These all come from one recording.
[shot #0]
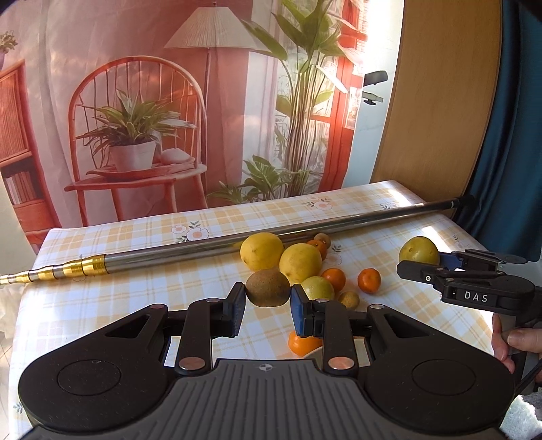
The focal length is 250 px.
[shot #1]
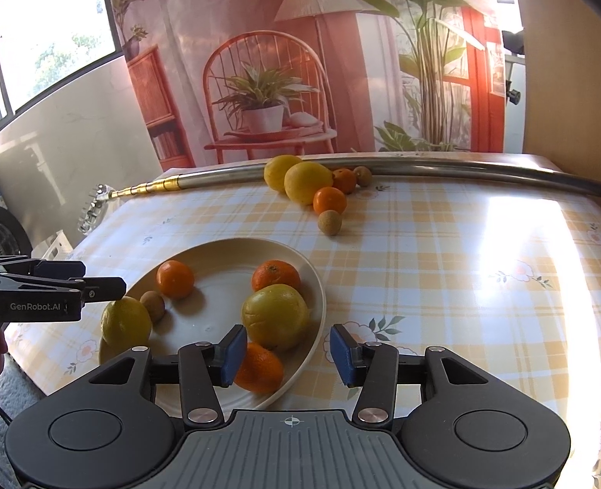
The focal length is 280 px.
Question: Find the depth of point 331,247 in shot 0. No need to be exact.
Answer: 17 in

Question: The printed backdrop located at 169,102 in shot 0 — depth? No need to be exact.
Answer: 23 in

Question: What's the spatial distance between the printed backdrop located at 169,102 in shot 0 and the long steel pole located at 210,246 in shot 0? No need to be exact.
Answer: 18 in

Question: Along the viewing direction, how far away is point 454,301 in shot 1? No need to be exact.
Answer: 8 in

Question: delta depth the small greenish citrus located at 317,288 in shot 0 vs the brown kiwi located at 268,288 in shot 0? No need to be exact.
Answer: 6 in

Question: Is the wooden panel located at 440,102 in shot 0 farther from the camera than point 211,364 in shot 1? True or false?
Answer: true

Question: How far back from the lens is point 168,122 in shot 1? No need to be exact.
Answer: 37 in

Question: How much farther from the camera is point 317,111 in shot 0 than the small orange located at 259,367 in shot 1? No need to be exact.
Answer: 23 in

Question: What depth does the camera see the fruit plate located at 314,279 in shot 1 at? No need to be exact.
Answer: 9 in

